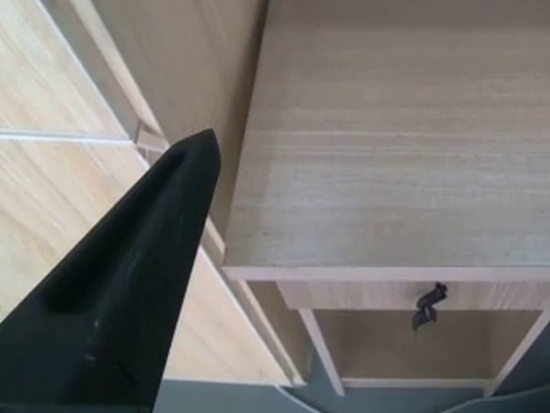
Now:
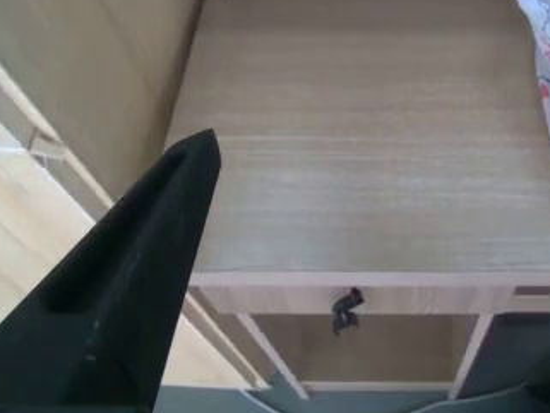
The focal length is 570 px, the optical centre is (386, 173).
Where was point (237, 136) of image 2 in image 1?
[313, 131]
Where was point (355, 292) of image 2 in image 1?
[440, 287]
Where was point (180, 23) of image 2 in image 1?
[251, 17]
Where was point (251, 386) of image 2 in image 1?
[289, 383]
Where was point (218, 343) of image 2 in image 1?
[268, 339]
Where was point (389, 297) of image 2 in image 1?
[466, 292]
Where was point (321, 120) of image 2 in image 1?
[399, 116]
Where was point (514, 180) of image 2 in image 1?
out of view
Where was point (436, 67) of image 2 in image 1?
[509, 64]
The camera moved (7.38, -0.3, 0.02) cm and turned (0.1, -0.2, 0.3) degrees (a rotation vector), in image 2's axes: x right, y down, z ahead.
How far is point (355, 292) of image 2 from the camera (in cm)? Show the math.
Same point in image 1: (440, 287)
Lens distortion: small
Corrected for the turn = (440, 287) rotated by (-0.1, 0.2, -0.3) degrees = (443, 288)
Shift in x = 443 - 355 = 88 px
Pixels from centre = 443 - 386 = 57 px
Depth = (focal length * move right - pixels from centre * move ahead) / shift = (570 * 7.38 - 57 * 0.02) / 88 = (4206.6 - 1.14) / 88 = 4205.46 / 88 = 47.8 cm
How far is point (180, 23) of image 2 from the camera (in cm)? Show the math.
Same point in image 1: (251, 17)
Lens distortion: small
Corrected for the turn = (251, 17) rotated by (-0.1, 0.2, -0.3) degrees = (252, 19)
Shift in x = 252 - 180 = 72 px
Pixels from centre = 252 - 386 = -134 px
Depth = (focal length * move right - pixels from centre * move ahead) / shift = (570 * 7.38 - (-134) * 0.02) / 72 = (4206.6 - (-2.68)) / 72 = 4209.28 / 72 = 58.5 cm
